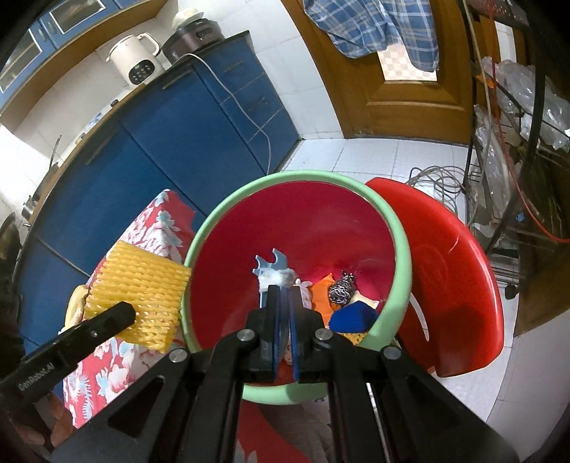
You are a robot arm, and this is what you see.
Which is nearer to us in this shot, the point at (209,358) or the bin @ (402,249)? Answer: the point at (209,358)
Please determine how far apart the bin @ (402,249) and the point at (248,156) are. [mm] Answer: 978 millimeters
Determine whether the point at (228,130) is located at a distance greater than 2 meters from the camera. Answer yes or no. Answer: no
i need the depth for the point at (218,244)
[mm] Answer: 284 millimeters
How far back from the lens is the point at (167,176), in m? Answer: 0.708 meters
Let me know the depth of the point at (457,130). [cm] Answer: 69.7 centimeters
